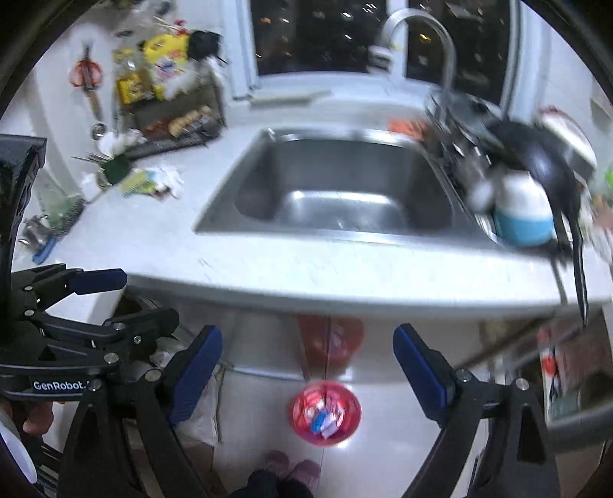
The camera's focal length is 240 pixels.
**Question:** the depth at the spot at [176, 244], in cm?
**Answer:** 30.0 centimetres.

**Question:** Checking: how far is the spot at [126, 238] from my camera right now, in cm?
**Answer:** 32.3 centimetres.

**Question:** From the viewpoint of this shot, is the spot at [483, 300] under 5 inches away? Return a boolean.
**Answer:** False

